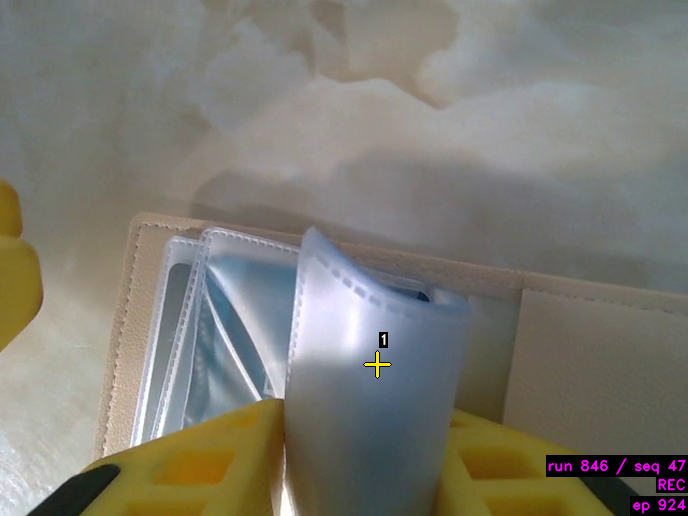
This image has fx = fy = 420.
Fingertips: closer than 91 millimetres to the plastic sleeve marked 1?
yes
